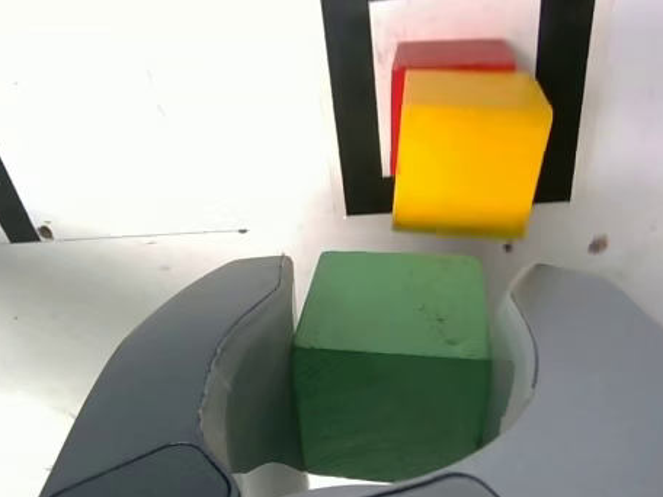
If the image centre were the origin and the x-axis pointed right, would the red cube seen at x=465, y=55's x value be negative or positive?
positive
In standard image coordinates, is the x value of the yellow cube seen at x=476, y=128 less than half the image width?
no
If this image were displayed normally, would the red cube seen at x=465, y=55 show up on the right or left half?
right
